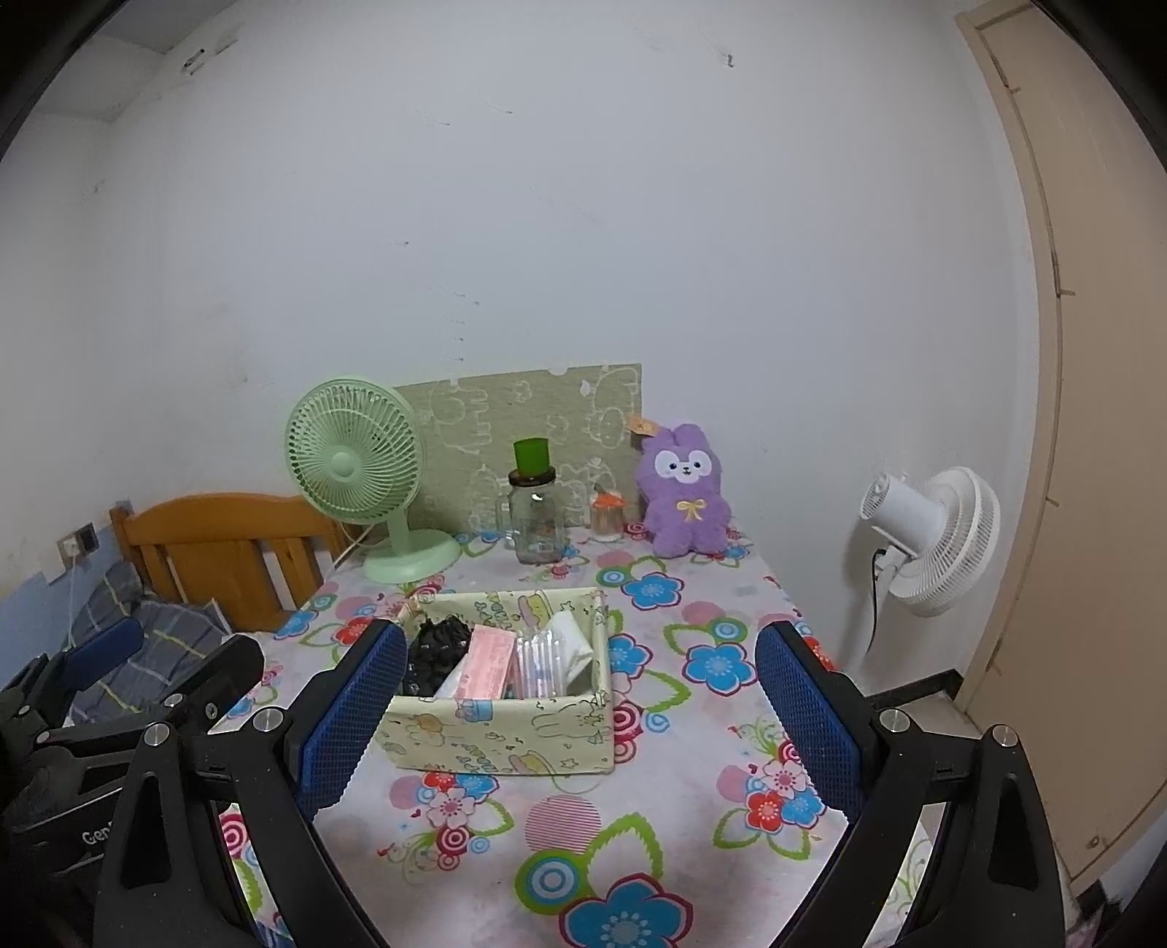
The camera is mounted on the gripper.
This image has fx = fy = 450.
Switching this landscape shot to portrait by rotating it 90 degrees to the left, is the purple plush toy above or below the pink packet at (492, 646)?
Above.

If the image is split into two equal columns numbered 0 and 1 from the right, which holds the green desk fan, column 0 or column 1?
Column 1.

Measuring each object's horizontal distance from the right edge of the image, which is closer, the pink packet at (492, 646) or the purple plush toy?
The purple plush toy.

With one ping from a sonar on the camera, would it pick up the echo off the green desk fan before the one off the pink packet at (492, 646)?
No.

If you slide a card upward over the picture from the bottom, which of the purple plush toy or the pink packet at (492, 646) disappears later?
The purple plush toy.

Reading the picture as a north-up map, is the purple plush toy further north than the pink packet at (492, 646)?
Yes.

